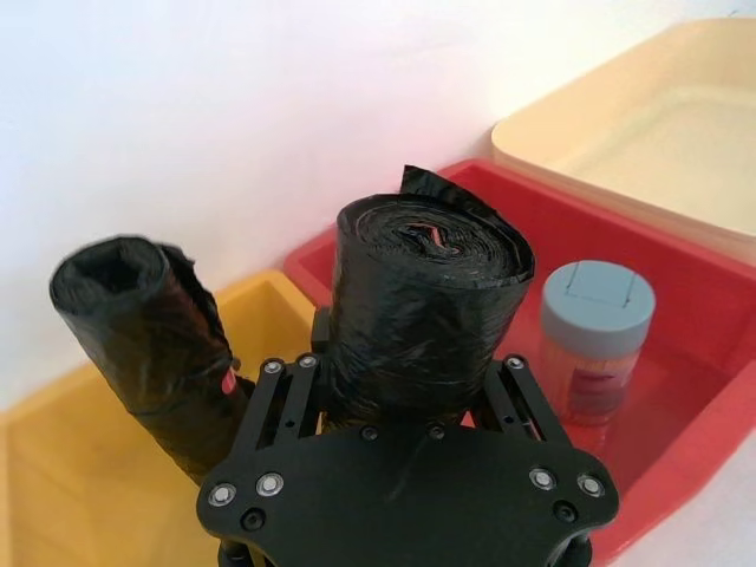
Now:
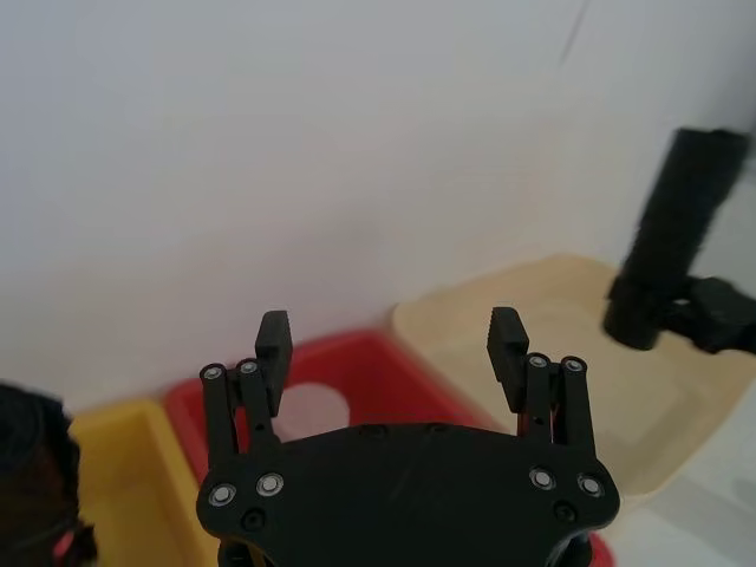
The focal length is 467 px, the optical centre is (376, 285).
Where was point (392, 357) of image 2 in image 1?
[496, 176]
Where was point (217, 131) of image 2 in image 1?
out of view
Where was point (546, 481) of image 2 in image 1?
on the gripper
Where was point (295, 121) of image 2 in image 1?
out of view
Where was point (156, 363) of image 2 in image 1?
[263, 231]
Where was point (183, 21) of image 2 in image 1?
out of view
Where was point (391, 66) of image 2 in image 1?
out of view
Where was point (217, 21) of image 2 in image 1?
out of view
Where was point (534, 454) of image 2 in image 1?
on the gripper
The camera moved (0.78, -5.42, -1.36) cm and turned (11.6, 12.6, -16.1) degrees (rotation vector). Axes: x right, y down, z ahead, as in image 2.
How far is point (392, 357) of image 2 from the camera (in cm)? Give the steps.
In image 1: (496, 176)
Lens distortion: small
With the camera's turn undone = (496, 176) rotated by (-11.6, -12.6, 16.1) degrees = (401, 295)
Disparity in y = 295 − 357 = -62 px
Pixels from centre = 295 − 285 = 10 px
Depth = (focal length × move down − pixels from centre × move ahead) ÷ disparity = (467 × (-5.42) − 10 × (-1.36)) ÷ (-62) = (-2531.14 − (-13.6)) ÷ (-62) = -2517.54 ÷ (-62) = 40.6 cm
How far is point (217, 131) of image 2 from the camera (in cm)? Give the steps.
In image 1: out of view, so can't triangulate
Depth ≈ 26.1 cm
